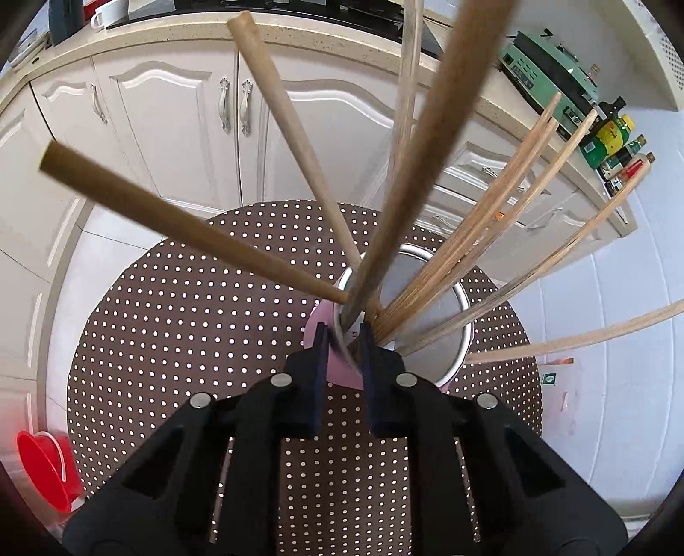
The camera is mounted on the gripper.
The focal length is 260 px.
Check whether the distance from the camera to point x=211, y=160 is below 400 millimetres.
A) Yes
B) No
Answer: B) No
Less than 1000 millimetres between the lens and point x=156, y=134?
A) No
B) Yes
Answer: B) Yes
Who's closer to the camera, point x=335, y=400 or point x=514, y=78?
A) point x=514, y=78
B) point x=335, y=400
Answer: B) point x=335, y=400
Looking at this photo, would you say point x=264, y=134 is nearer to the camera than point x=177, y=331?
A) No
B) Yes
Answer: A) No
What distance separates point x=397, y=377 from the camera?
A) 135 millimetres
B) 233 millimetres
C) 400 millimetres
D) 79 millimetres
Answer: D) 79 millimetres
dist point x=264, y=134 to point x=156, y=134?
A) 210 millimetres
B) 304 millimetres
Answer: B) 304 millimetres
